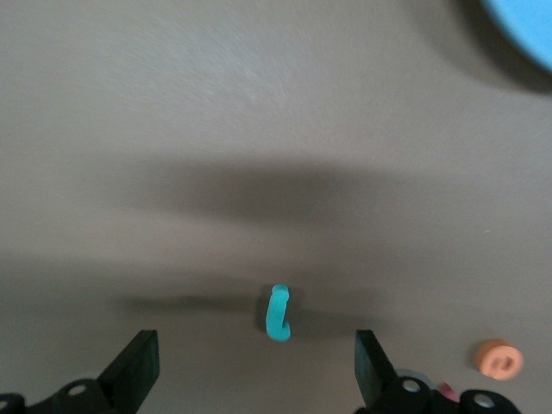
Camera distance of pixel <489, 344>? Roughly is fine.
21 cm

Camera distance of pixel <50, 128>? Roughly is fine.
17 cm

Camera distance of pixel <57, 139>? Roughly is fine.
17 cm

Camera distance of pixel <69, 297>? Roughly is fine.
19 cm

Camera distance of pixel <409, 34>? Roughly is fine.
17 cm

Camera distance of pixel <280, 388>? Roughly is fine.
21 cm

